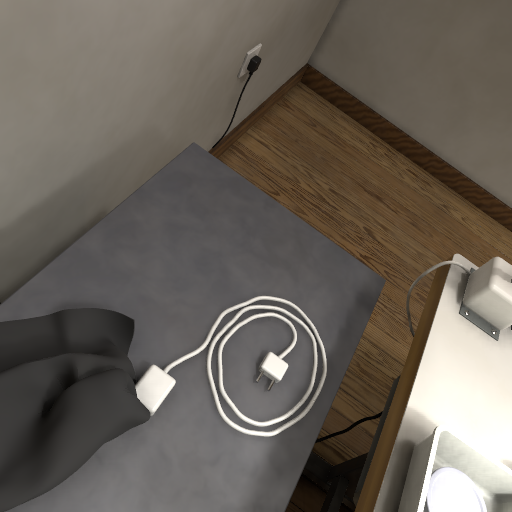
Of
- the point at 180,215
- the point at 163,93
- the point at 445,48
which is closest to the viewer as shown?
the point at 180,215

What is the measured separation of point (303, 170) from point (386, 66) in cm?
61.4

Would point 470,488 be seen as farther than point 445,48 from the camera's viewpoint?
No

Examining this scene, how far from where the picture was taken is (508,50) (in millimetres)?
1802

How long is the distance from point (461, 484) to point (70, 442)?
0.396m

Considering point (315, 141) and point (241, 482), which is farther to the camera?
point (315, 141)

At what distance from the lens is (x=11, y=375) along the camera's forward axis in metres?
0.494

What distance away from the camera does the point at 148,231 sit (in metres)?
0.713

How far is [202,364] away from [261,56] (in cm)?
114.0

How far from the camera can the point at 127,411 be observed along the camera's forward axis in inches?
19.60

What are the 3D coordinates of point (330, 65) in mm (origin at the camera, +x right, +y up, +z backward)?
(338, 864, -2159)

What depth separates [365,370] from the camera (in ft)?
4.906

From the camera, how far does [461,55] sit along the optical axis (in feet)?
6.190

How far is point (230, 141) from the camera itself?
1.772m

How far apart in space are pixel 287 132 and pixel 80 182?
1243mm

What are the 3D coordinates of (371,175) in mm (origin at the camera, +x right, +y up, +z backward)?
(501, 349, -2066)

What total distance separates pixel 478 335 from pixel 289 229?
33.8cm

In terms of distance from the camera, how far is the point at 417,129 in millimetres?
2155

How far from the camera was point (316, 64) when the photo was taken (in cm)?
218.7

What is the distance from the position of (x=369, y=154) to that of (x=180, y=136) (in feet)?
3.717

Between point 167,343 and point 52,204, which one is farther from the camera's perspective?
point 52,204

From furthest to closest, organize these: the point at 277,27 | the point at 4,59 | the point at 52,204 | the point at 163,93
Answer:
the point at 277,27, the point at 163,93, the point at 52,204, the point at 4,59

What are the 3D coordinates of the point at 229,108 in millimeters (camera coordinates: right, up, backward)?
(-85, 474, -1530)
